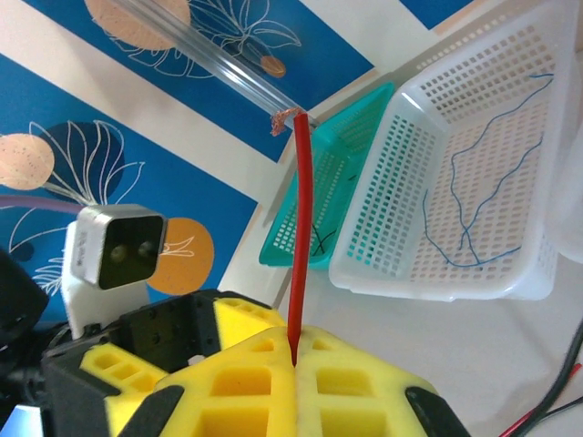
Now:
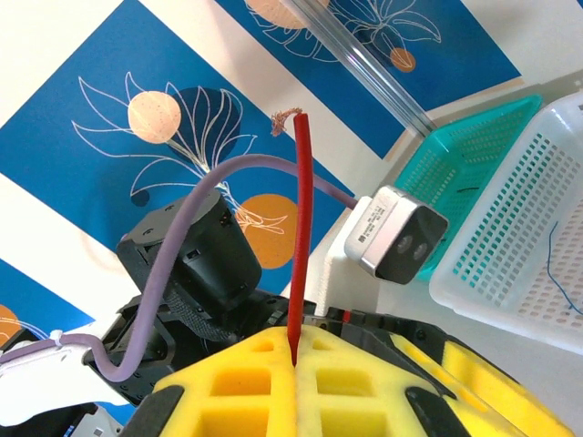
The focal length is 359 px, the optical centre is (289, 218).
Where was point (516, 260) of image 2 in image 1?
[400, 231]
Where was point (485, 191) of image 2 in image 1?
[361, 175]
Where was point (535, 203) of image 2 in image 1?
[406, 177]
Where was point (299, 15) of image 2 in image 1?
[163, 36]
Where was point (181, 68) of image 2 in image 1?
[43, 105]
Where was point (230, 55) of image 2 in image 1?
[97, 85]
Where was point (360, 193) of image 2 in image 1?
[262, 199]
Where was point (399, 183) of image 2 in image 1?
[295, 182]
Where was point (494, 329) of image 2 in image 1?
[395, 298]
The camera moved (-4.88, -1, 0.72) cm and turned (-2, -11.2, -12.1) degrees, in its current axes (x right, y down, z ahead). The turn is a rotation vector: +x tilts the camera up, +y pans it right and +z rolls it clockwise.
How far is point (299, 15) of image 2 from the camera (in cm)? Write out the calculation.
Match in image 1: (163, 36)
Lens distortion: small
With the camera's turn undone = (163, 36) rotated by (2, 11.2, 12.1) degrees = (276, 12)
Parallax in x = 276 - 299 = -23 px
Pixels from centre = 276 - 289 = -13 px
Depth = (focal length * move right - pixels from centre * move ahead) / parallax = (359 * (-4.88) - (-13) * 0.72) / (-23) = (-1751.92 - (-9.36)) / (-23) = -1742.56 / (-23) = 75.8 cm
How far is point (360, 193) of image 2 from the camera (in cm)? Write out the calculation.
Match in image 1: (262, 199)
Lens distortion: small
With the camera's turn undone = (262, 199) rotated by (2, 11.2, 12.1) degrees = (338, 188)
Parallax in x = 338 - 360 = -22 px
Pixels from centre = 338 - 289 = 49 px
Depth = (focal length * move right - pixels from centre * move ahead) / parallax = (359 * (-4.88) - 49 * 0.72) / (-22) = (-1751.92 - 35.28) / (-22) = -1787.2 / (-22) = 81.2 cm
